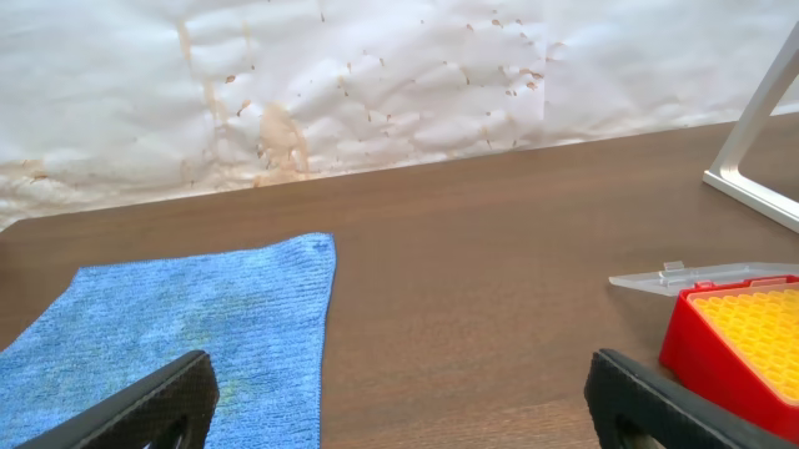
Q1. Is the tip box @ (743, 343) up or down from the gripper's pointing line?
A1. The gripper should go down.

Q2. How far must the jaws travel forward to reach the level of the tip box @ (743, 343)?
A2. Around 11 centimeters forward.

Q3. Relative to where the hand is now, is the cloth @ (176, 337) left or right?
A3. I'd say left.

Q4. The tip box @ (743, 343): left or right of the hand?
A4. Confirmed: right.

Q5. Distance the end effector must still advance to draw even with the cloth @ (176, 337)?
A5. Roughly 19 centimeters.

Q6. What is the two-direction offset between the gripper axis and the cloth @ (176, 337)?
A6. You'd move 20 centimeters left and 17 centimeters down.

